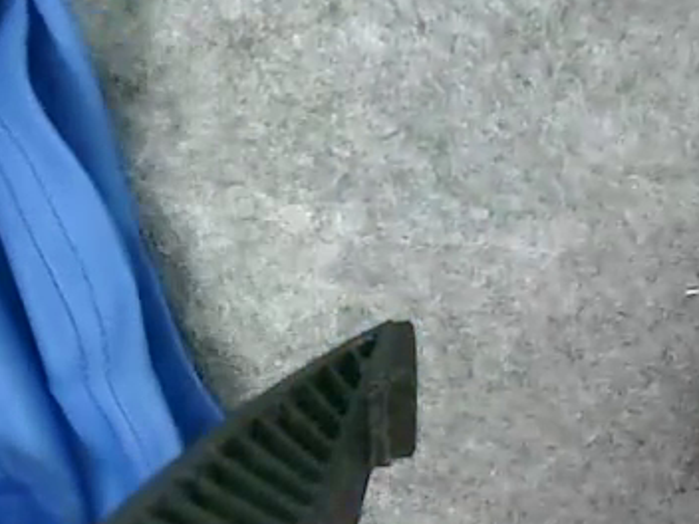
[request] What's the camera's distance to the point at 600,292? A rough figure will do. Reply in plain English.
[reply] I'd estimate 19 cm.
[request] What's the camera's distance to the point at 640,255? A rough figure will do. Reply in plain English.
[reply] I'd estimate 18 cm.
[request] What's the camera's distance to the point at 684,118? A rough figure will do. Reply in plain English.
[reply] I'd estimate 17 cm.
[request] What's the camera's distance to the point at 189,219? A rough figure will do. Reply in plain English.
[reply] I'd estimate 19 cm.
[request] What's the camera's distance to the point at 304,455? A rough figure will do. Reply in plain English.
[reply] I'd estimate 11 cm.
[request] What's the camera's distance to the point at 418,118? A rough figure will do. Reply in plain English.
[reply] I'd estimate 18 cm.
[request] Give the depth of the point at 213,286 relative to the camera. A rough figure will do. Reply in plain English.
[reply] Roughly 20 cm from the viewpoint.
